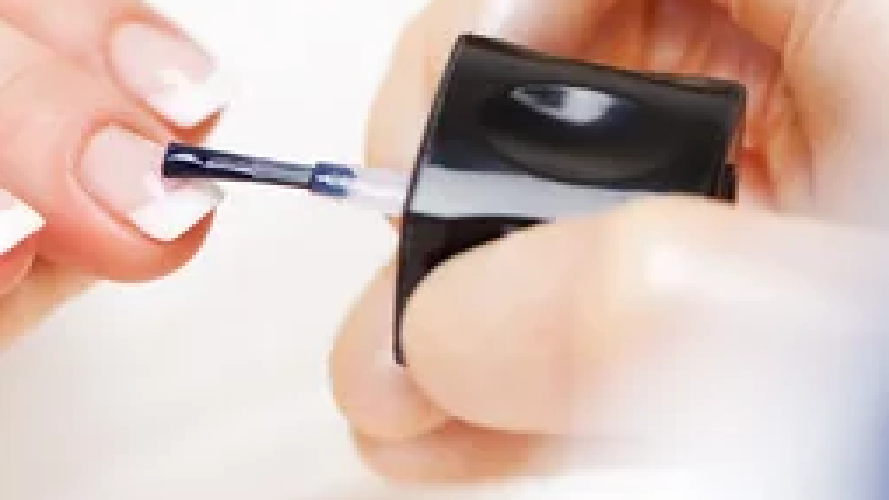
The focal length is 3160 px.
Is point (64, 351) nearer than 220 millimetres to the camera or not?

No

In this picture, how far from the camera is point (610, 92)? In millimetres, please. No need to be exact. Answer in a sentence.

From the look of it, point (610, 92) is 313 millimetres from the camera.

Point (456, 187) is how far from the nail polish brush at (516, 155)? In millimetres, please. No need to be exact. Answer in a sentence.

A straight line from the nail polish brush at (516, 155) to point (456, 187) would be 7 millimetres long.

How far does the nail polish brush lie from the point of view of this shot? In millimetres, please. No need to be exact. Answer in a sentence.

The nail polish brush has a depth from the camera of 311 millimetres.

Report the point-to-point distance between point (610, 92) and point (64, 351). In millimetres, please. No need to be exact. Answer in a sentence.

The straight-line distance between point (610, 92) and point (64, 351) is 117 millimetres.

